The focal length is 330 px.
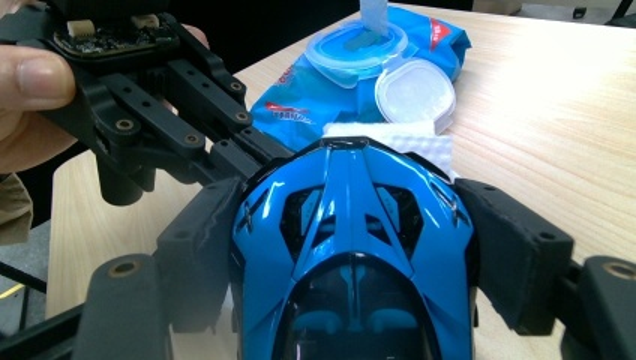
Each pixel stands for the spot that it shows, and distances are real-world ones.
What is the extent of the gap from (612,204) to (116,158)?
273 mm

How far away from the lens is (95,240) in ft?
1.008

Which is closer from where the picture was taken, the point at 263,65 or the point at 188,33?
the point at 188,33

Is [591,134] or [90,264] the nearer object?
[591,134]

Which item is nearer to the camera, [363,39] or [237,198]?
[237,198]

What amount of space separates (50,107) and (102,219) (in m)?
0.258

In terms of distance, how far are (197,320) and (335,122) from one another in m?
0.219

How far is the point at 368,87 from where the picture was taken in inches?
10.70

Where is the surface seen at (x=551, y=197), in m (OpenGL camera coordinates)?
(0.159, -0.012, -0.220)

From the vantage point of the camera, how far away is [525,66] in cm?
33.7

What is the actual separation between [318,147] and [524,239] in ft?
0.161

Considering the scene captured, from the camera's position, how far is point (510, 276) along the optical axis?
0.070 metres

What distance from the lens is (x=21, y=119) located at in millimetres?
144

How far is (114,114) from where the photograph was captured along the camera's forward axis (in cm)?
11.1

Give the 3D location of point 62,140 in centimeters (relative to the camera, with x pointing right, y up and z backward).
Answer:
(-13.1, 2.0, -16.6)

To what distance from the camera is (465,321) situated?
0.223ft

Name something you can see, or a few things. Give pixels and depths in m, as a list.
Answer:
- blue toy car (351,255): 0.068 m

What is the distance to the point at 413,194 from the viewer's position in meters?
0.077
